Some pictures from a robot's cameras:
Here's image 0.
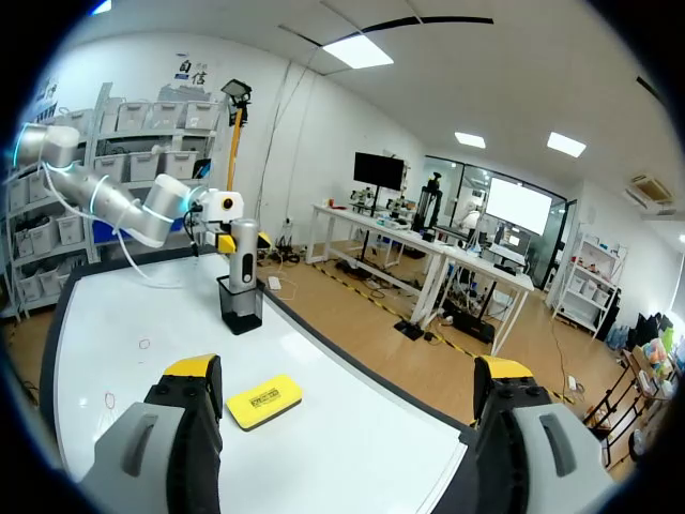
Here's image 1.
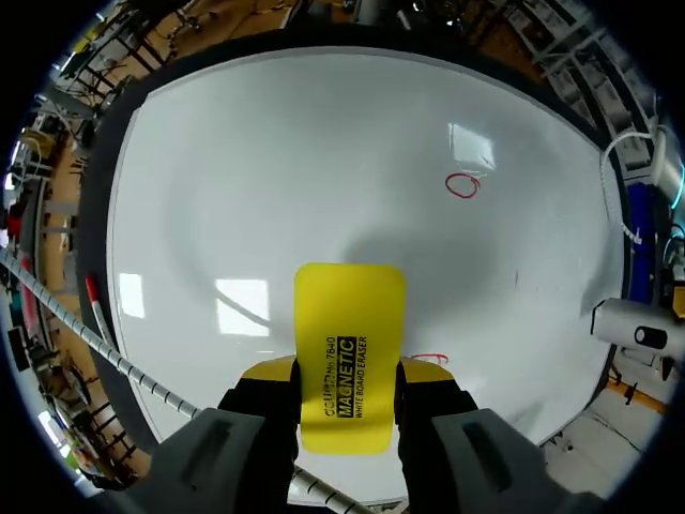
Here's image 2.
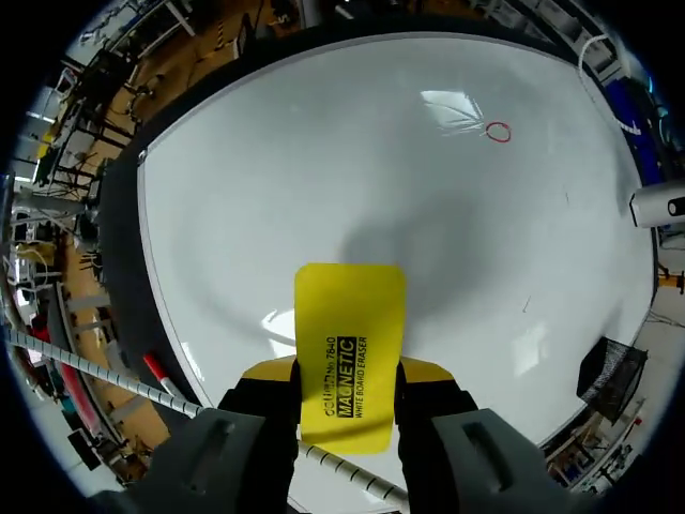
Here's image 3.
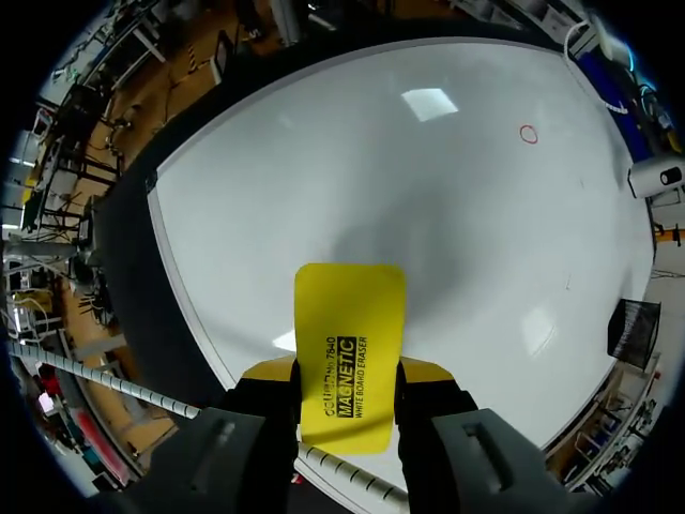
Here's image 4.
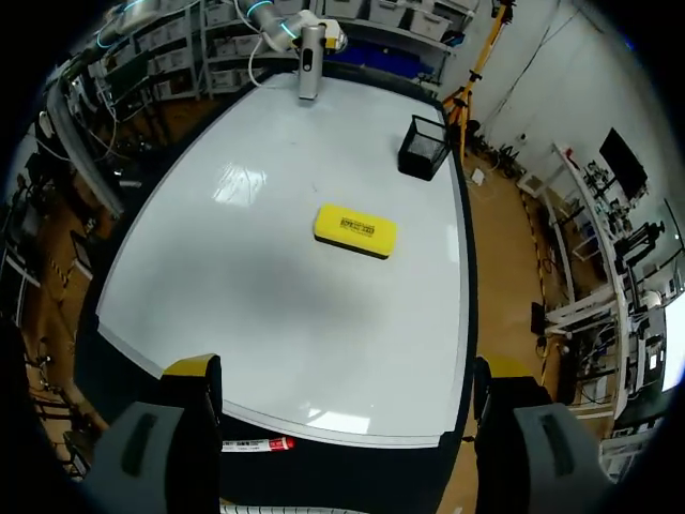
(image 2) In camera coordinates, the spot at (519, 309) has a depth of 15 cm.
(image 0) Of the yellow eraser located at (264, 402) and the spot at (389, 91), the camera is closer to the yellow eraser located at (264, 402).
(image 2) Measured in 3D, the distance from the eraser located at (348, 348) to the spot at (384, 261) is 9 cm.
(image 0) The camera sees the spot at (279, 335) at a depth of 42 cm.
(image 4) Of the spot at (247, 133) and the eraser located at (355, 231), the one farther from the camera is the spot at (247, 133).
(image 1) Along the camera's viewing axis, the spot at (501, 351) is 18 cm out.
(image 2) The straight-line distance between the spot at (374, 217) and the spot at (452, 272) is 7 cm.
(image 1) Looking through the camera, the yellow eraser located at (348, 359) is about 9 cm away.
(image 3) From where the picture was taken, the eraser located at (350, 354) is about 9 cm away.
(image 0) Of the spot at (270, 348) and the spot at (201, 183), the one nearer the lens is the spot at (270, 348).
